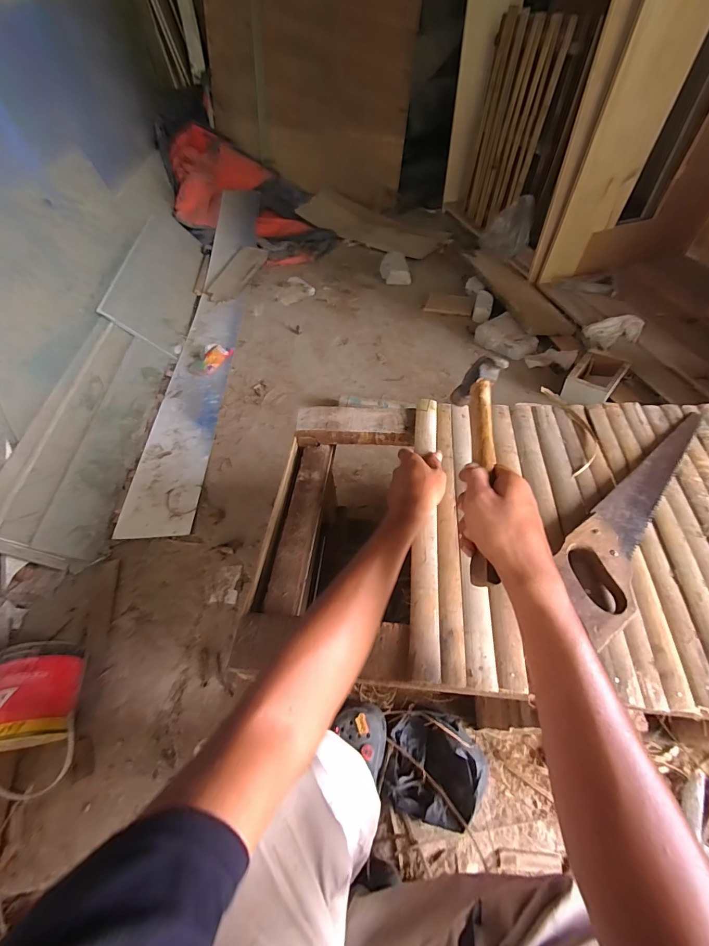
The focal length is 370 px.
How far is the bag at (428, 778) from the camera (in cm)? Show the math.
Edge pixels: (434, 710), (434, 827)
True span ≈ 20.8 cm
Span in pixels = 827 - 710 = 117 px
Depth = focal length · true span / span in pixels = 370 · 20.8 / 117 = 65.8 cm
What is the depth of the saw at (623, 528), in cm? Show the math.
Edge pixels: (680, 421), (600, 651)
True span ≈ 30.4 cm
Span in pixels = √((680 - 600)² + (651 - 421)²) = 244 px
Depth = focal length · true span / span in pixels = 370 · 30.4 / 244 = 46.1 cm
